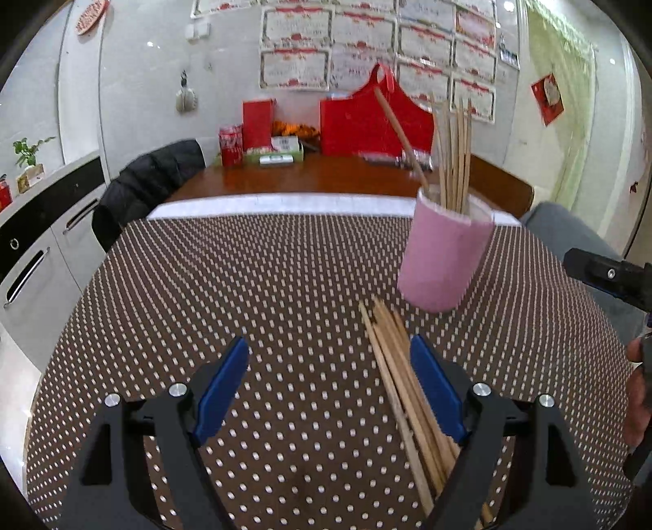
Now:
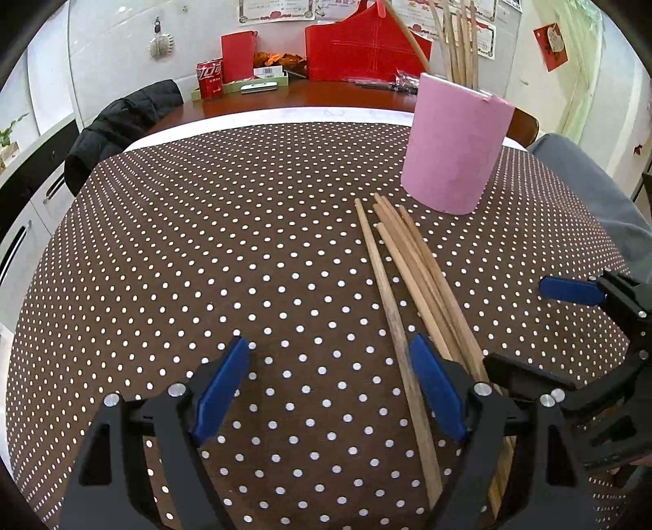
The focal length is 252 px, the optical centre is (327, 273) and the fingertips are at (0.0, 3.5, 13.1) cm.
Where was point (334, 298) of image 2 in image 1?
[340, 387]
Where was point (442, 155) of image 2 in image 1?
[430, 270]
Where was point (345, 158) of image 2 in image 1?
[352, 256]
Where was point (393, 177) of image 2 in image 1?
[391, 278]
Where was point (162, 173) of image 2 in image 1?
[191, 254]
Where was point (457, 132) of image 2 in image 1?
[442, 254]
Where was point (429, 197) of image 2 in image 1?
[419, 300]
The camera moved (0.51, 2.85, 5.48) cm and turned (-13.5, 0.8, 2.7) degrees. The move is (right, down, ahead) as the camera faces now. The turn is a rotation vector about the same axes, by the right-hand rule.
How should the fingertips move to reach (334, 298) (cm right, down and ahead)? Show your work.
Same point in image 1: (340, 387)
Lens distortion: too large to triangulate
Depth by eye ≈ 13.9 cm
Right of the camera = (x - centre x) · depth / focal length = (334 - 327) · 13.9 / 252 = 0.4 cm
Down from the camera = (y - centre y) · depth / focal length = (298 - 273) · 13.9 / 252 = 1.4 cm
From the fingertips = (right, down, depth) - fingertips = (0.4, 1.4, 13.9) - (0.0, 3.5, 13.1) = (0.4, -2.1, 0.8) cm
If I closed now, would that point be between the fingertips? maybe
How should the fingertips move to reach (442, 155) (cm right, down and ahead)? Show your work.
Same point in image 1: (430, 270)
Lens distortion: too large to triangulate
Depth by eye ≈ 16.1 cm
Right of the camera ≈ 8.7 cm
Down from the camera ≈ -8.9 cm
From the fingertips = (right, down, depth) - fingertips = (8.7, -8.9, 16.1) - (0.0, 3.5, 13.1) = (8.7, -12.4, 3.0) cm
If I closed now, would that point be between the fingertips? no
